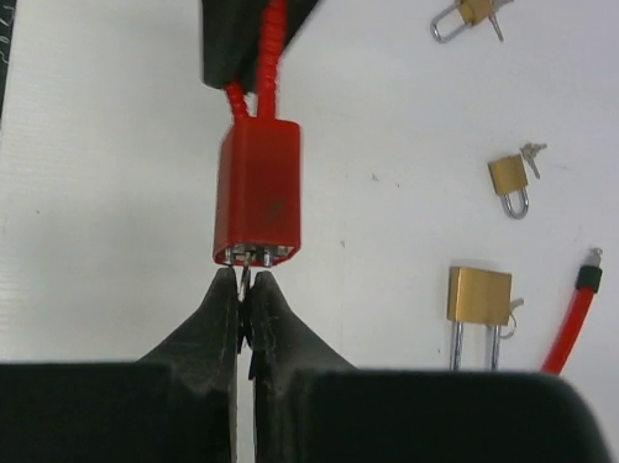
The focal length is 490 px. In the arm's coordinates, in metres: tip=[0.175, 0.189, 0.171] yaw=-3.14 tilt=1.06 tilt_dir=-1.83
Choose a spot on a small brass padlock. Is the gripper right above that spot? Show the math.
Small brass padlock: at (508, 173)
Where the gripper would land: (137, 284)
Error right in the picture ≈ 0.327 m
Error up in the picture ≈ 0.099 m
Picture right, in the arm's axes = (cos(yaw), sin(yaw)) = (cos(-3.14), sin(-3.14)) = (-1.000, -0.002)
Picture up, in the arm's axes = (-sin(yaw), cos(yaw)) = (0.002, -1.000)
Move = error right × picture right + error up × picture up = 0.327 × (-1.000, -0.002) + 0.099 × (0.002, -1.000) = (-0.327, -0.100) m
Target = tip + move = (0.175, 0.189) + (-0.327, -0.100) = (-0.152, 0.089) m
Distance to move = √((-0.327)² + (-0.100)²) = 0.342 m
Lined up (within 0.02 m)? 0.342 ≥ 0.02, so no
